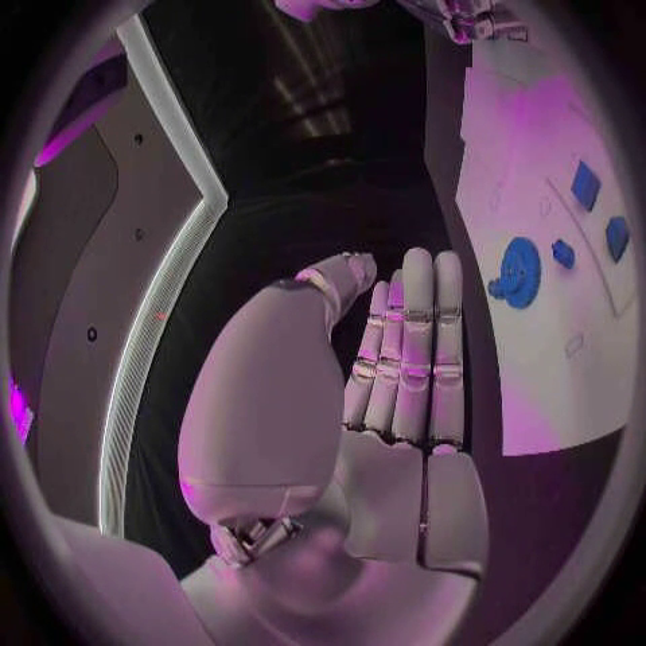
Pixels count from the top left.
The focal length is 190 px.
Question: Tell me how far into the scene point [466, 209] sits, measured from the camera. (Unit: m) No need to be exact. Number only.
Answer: 0.27

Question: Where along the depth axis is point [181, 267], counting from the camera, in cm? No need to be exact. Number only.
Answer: 133

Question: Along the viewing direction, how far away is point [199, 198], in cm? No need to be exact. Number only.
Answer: 142

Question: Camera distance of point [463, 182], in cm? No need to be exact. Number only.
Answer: 27

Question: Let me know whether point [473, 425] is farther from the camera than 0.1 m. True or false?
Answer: True

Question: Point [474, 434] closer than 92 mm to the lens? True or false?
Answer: False

